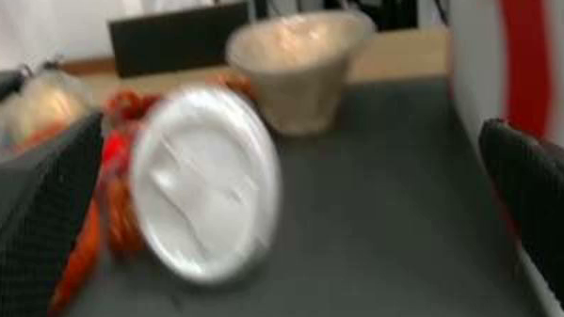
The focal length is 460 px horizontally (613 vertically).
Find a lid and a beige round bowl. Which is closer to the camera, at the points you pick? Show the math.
Lid: pixel (204, 162), depth ≈ 26.1 cm
Beige round bowl: pixel (280, 44), depth ≈ 56.9 cm
Depths: 26.1 < 56.9
Closer to the camera: lid
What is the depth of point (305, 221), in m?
0.326
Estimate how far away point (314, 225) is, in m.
0.320
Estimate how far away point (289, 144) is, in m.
0.445
